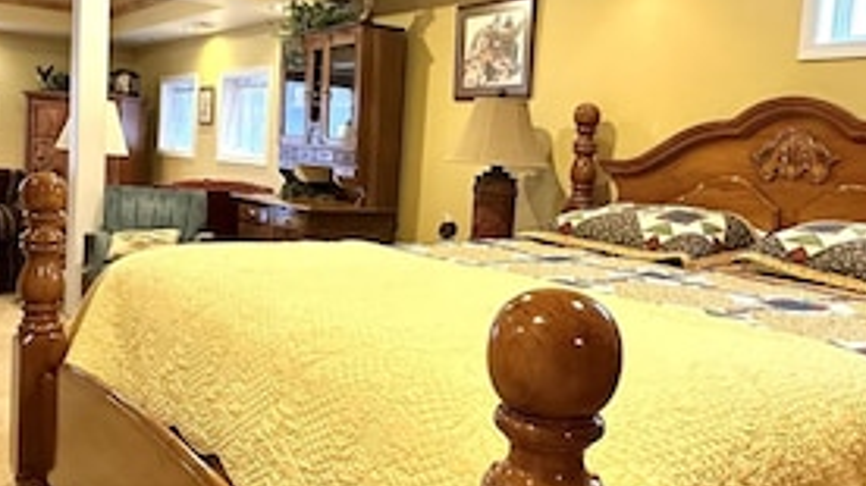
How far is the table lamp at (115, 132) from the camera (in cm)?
490.2
